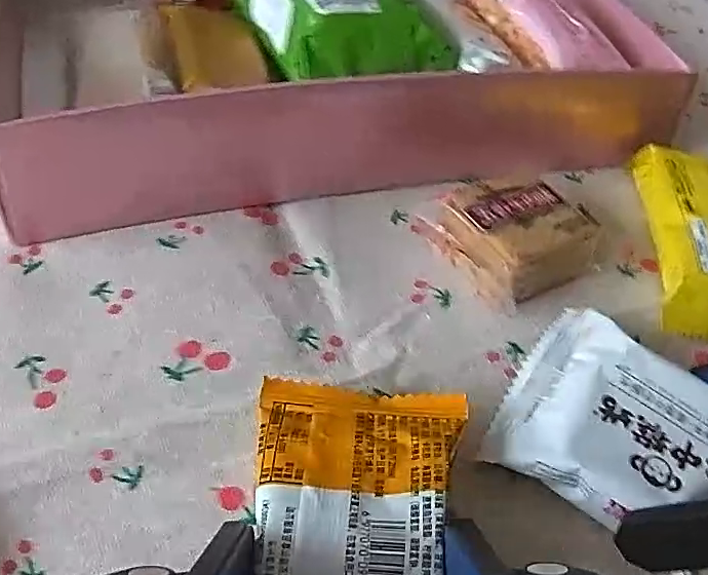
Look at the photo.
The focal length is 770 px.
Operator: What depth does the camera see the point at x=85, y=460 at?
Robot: 17.2 cm
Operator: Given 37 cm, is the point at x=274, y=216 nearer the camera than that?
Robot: yes
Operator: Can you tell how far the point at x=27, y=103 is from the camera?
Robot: 26.4 cm
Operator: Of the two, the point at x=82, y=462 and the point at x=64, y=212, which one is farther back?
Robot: the point at x=64, y=212
